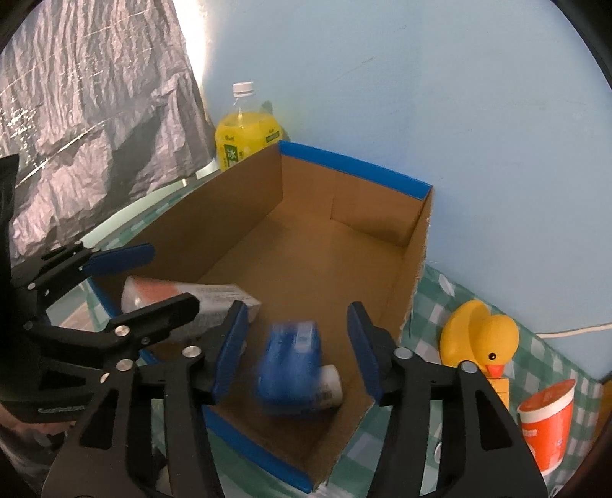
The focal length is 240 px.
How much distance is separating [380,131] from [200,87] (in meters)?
0.433

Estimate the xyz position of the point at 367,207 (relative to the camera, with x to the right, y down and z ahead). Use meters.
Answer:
(0.094, -0.054, 0.309)

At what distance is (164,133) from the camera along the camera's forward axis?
437mm

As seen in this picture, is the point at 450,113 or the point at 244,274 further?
the point at 244,274

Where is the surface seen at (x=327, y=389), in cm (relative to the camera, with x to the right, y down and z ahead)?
(2.2, 11.1, 16.1)

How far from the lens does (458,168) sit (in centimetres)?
21.1

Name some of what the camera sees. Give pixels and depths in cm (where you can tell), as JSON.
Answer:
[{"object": "orange cup", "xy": [547, 425]}, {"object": "yellow rubber duck", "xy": [480, 337], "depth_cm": 15.9}, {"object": "blue packet", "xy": [291, 368], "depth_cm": 15.8}, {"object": "checked tabletop", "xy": [428, 337], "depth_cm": 22.9}, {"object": "small white bottle", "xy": [331, 385], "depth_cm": 16.2}]

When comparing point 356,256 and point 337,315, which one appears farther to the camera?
point 356,256

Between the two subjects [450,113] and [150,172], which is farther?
[150,172]

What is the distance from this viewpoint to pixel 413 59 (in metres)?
0.170

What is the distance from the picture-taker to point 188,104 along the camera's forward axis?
1.419 ft

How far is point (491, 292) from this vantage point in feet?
0.815

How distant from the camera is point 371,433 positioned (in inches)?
6.38

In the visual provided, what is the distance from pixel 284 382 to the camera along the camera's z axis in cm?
15.1

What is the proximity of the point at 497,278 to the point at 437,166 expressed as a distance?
17.4 cm

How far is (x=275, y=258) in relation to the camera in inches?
12.18

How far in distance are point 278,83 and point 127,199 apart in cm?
42.3

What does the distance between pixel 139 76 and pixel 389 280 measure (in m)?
0.630
